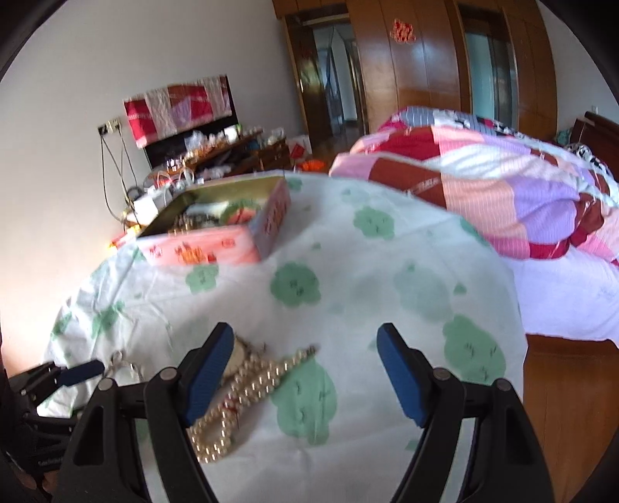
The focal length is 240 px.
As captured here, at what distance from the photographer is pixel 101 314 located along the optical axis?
23.1 centimetres

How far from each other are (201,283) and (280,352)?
13.6cm

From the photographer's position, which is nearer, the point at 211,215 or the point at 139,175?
the point at 211,215

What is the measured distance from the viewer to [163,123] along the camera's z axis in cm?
114.9

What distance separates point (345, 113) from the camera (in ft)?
11.81

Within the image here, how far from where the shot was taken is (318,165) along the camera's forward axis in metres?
2.32

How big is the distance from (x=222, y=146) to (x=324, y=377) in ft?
5.08

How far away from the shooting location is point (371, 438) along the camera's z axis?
0.10 meters

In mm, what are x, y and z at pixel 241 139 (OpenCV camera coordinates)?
(-427, -878, 1469)

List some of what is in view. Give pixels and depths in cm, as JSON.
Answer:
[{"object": "pearls", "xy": [247, 391], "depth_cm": 14.0}]

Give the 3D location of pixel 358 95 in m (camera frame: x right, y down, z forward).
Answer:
(0.917, -2.745, 3.065)

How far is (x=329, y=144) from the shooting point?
315.1 cm

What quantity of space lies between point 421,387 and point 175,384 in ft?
0.27

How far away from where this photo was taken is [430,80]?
180.3 cm

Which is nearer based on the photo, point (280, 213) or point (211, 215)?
point (280, 213)

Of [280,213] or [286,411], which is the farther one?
[280,213]

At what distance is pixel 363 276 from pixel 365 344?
69 millimetres

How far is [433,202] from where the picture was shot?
41.9 centimetres
